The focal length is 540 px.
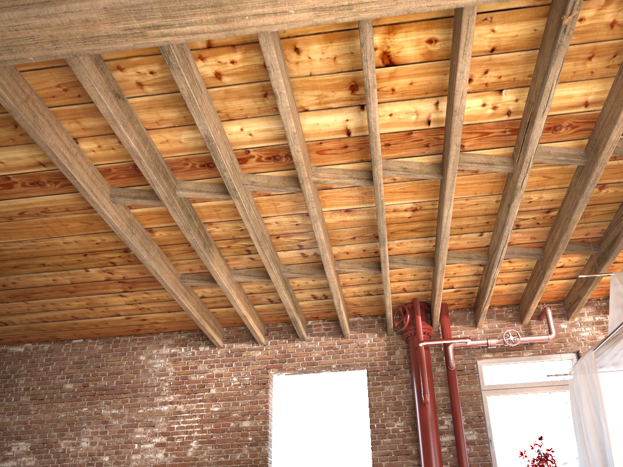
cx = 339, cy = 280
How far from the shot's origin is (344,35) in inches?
134

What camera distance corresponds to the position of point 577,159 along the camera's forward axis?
4376mm

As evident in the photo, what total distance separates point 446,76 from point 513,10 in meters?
0.60

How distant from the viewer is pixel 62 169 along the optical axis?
405 centimetres

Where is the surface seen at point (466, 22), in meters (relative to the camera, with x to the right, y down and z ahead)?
(0.73, -1.47, 3.06)

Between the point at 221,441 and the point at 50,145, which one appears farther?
the point at 221,441

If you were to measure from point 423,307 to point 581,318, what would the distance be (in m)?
2.07

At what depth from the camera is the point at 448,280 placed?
6.46 m

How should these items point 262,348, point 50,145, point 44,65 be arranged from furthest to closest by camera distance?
point 262,348 > point 50,145 > point 44,65

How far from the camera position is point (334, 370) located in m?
7.18

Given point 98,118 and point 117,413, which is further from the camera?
point 117,413

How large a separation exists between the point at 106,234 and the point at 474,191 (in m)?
3.59

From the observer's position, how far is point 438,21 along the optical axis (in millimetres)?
3342

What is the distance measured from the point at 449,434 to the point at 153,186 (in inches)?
177

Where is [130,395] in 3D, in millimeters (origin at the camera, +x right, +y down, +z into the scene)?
(-2799, 1563, 7249)

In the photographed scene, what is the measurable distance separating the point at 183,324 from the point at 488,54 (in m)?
5.32

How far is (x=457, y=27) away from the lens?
10.6 ft

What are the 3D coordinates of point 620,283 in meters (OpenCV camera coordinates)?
(2.32, 0.03, 4.40)

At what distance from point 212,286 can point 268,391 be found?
1.64 meters

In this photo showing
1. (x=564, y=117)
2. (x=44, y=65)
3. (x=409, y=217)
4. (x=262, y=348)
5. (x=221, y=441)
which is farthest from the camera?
(x=262, y=348)

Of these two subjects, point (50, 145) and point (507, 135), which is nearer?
point (50, 145)

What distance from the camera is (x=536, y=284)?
20.3 ft

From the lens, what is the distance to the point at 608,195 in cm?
503
